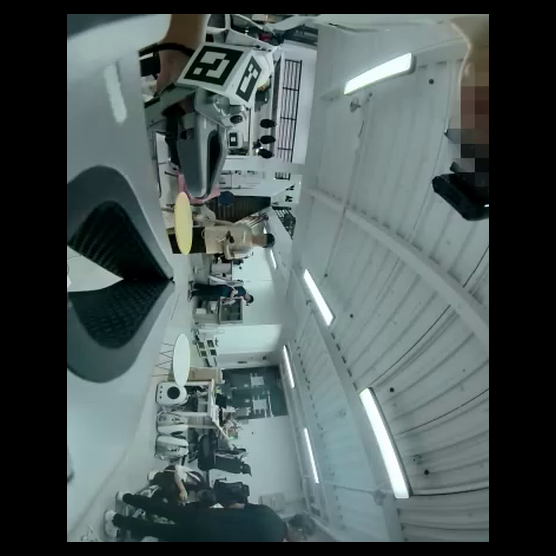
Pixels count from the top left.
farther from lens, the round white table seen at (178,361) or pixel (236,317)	pixel (236,317)
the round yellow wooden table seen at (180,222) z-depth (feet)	4.6
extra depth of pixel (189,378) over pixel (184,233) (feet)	2.9
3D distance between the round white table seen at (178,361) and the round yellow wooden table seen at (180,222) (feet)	4.0
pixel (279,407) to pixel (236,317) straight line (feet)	9.6
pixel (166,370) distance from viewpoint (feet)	7.5
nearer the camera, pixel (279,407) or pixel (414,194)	pixel (414,194)
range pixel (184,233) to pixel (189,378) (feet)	7.5
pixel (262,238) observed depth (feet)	7.0
